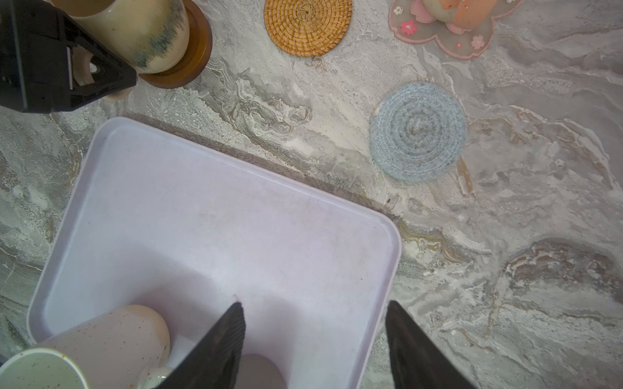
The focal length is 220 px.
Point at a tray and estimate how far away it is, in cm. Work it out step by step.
Pixel: (189, 232)
Edges: (61, 222), (374, 333)
Size in pixels = sqrt((374 - 61)**2 + (333 - 222)**2) = 332 px
Physical size ~ 38.4 cm
Distance = focal length * physical size / size in pixels = 220 * 38.4 / 332 = 25.4 cm
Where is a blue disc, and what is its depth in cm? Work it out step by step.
Pixel: (418, 126)
Edges: (418, 82), (418, 182)
Size in pixels = 182 - 82 = 100 px
Physical size ~ 10.6 cm
Distance = focal length * physical size / size in pixels = 220 * 10.6 / 100 = 23.3 cm
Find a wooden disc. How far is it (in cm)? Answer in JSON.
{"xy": [172, 78], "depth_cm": 26.7}
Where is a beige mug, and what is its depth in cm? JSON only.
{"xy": [141, 29], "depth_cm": 19.9}
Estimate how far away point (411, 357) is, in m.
0.07
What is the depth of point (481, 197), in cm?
24.3
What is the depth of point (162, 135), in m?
0.27
